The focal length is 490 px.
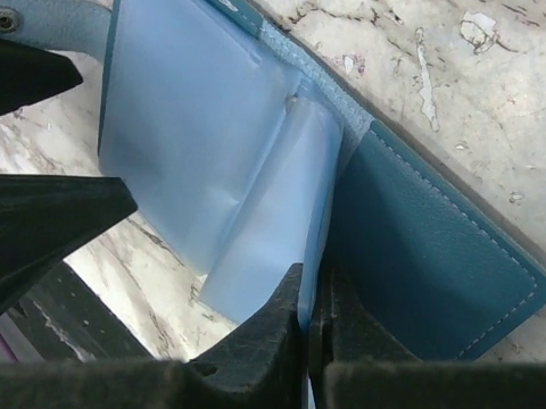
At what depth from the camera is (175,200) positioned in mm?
186

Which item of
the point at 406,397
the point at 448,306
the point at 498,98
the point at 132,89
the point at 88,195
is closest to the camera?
the point at 406,397

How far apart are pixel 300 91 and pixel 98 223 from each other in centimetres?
8.1

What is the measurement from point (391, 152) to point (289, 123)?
0.104ft

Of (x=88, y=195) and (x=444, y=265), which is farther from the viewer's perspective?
(x=88, y=195)

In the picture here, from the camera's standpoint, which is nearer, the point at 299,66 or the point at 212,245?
the point at 299,66

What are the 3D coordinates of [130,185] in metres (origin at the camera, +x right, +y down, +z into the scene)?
(-0.055, -0.007, 0.203)

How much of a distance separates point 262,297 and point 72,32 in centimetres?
11.7

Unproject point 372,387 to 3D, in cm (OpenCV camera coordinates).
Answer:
(0.7, 1.2, 3.2)

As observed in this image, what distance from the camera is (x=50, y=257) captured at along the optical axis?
6.50 inches

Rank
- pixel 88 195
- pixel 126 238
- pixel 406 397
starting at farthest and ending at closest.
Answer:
pixel 126 238 > pixel 88 195 > pixel 406 397

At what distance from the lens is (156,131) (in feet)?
0.588

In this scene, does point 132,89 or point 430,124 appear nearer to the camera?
point 430,124

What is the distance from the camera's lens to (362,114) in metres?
0.124

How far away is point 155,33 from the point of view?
163 mm

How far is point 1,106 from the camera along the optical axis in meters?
0.197

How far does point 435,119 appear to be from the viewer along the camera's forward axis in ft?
0.375

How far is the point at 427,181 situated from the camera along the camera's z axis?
0.117m

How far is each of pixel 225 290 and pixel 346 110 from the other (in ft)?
0.280

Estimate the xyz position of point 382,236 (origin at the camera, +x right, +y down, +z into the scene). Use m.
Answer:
(0.030, 0.009, 0.130)

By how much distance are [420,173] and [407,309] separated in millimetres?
39

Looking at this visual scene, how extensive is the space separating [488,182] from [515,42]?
31 mm

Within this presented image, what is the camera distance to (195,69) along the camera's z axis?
157mm
